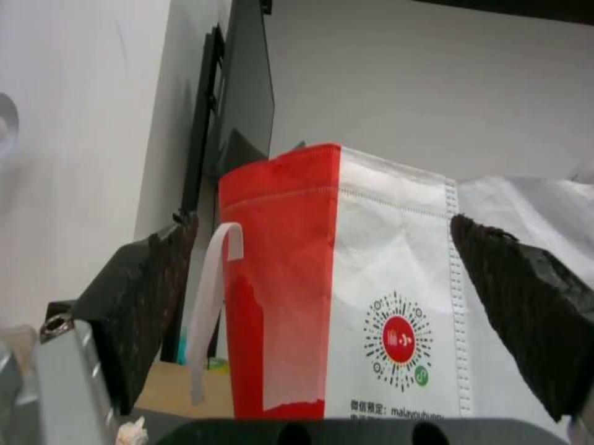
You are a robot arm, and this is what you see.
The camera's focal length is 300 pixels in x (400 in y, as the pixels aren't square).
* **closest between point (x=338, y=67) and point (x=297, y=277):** point (x=297, y=277)
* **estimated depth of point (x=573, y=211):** 20.9 cm
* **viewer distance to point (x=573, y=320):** 7.1 cm
